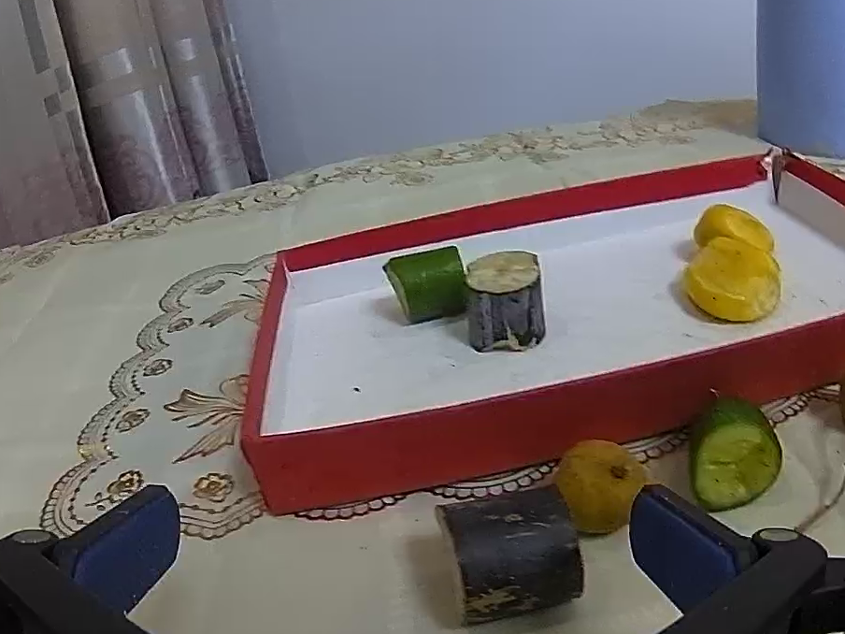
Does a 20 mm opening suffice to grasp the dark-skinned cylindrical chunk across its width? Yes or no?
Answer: No
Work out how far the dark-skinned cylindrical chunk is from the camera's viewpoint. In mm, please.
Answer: 170
